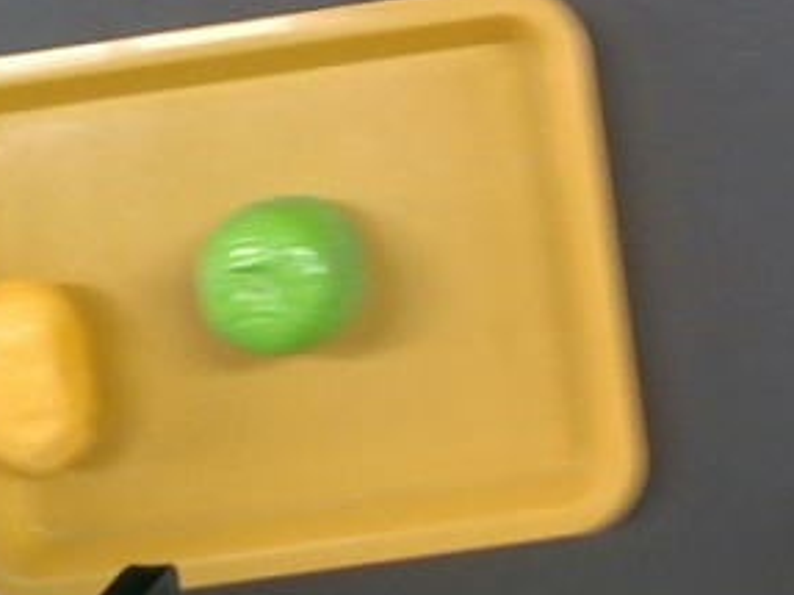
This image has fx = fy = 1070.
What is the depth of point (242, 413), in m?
0.539
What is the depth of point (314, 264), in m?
0.484
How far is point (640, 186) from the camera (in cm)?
53.5
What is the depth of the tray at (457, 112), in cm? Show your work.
Physical size: about 26.7 cm
Edges: (225, 26), (303, 571)
Size in pixels = sqrt((303 - 225)^2 + (571 - 26)^2) = 551 px
Distance = focal length * physical size / size in pixels = 1070 * 26.7 / 551 = 51.8 cm
